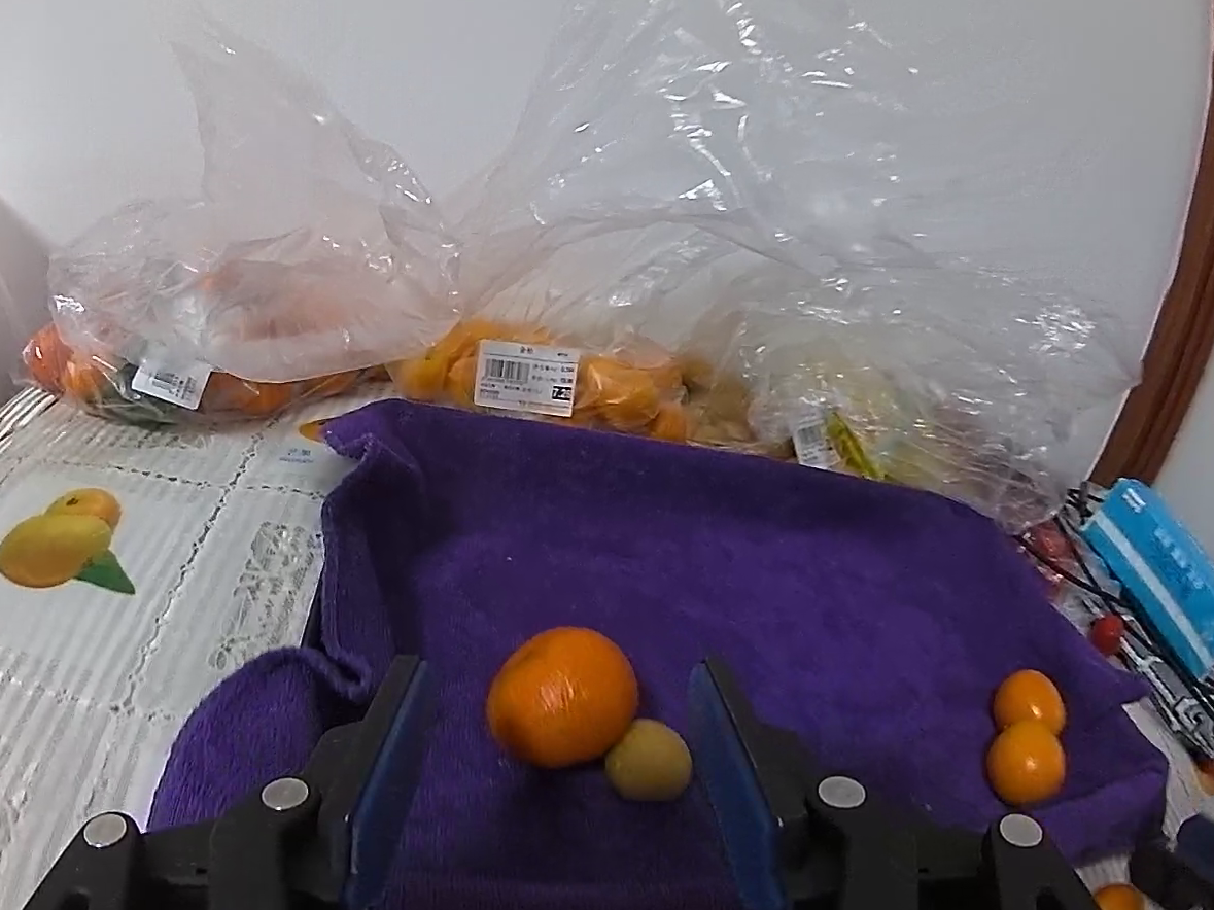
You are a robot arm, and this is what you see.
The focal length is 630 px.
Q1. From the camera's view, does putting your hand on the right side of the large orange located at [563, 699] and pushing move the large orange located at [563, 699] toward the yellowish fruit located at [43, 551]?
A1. yes

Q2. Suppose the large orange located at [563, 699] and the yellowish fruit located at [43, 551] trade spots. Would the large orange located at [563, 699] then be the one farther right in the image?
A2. no

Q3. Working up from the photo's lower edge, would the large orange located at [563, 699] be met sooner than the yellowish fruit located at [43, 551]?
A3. yes

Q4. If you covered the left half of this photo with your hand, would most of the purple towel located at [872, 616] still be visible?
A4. yes

